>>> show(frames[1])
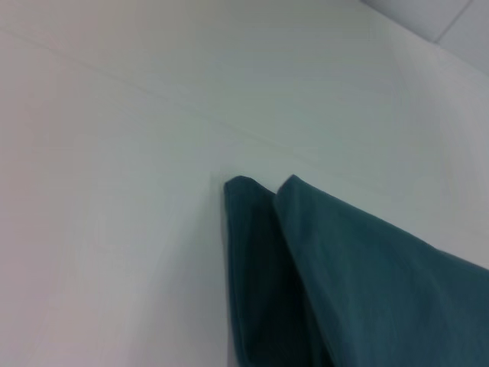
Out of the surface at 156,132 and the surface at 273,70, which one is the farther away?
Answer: The surface at 273,70
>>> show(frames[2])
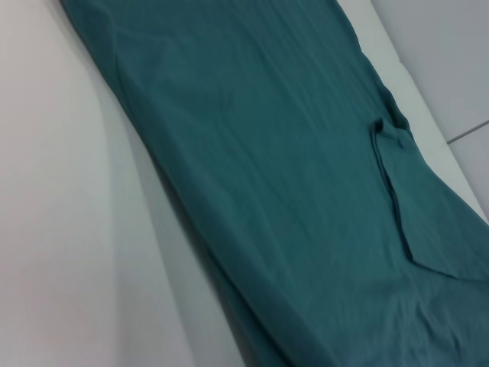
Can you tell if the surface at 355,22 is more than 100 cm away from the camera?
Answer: No
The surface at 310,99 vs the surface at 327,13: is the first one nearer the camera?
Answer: Yes
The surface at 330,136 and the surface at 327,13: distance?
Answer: 28.3 cm
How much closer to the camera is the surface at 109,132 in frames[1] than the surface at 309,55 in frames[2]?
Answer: 21.0 cm
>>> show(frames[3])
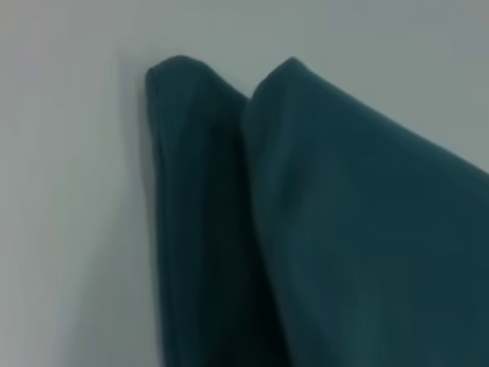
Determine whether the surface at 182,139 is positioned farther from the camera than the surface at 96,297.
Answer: Yes
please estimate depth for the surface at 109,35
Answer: 31.7 cm
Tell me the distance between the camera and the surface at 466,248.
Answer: 34.7 cm
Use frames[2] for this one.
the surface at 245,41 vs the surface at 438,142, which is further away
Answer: The surface at 438,142
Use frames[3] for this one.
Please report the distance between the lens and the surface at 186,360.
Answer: 24.4 cm
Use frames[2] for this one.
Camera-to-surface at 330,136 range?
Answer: 44.6 cm
